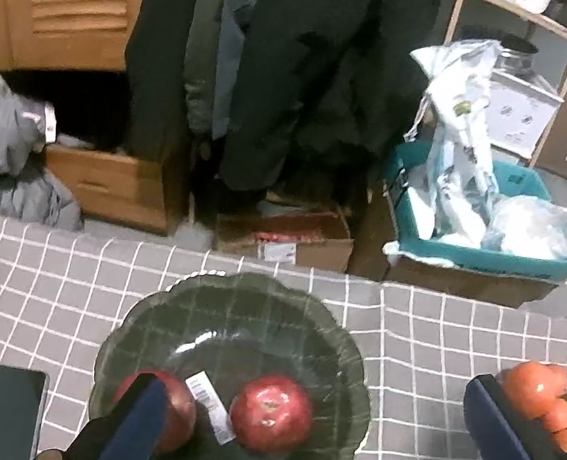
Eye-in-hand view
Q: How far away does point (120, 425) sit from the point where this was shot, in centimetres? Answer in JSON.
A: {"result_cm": 7.9}
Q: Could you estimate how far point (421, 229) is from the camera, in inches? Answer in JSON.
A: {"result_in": 24.4}
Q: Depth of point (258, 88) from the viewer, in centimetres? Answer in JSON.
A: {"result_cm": 52.4}
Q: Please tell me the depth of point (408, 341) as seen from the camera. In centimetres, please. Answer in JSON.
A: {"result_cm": 39.7}
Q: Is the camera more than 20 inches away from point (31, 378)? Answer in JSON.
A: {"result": false}
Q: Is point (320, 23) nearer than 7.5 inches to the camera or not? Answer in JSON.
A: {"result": false}
